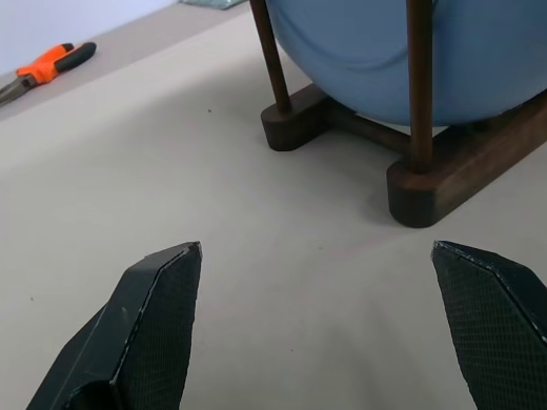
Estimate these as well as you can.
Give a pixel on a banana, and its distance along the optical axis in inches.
not in the image
I want to know how far point (459, 248) is from the camera.
4 in
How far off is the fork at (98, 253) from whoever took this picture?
no fork in this image
Compute the depth of point (416, 54) in camera coordinates.
5 in
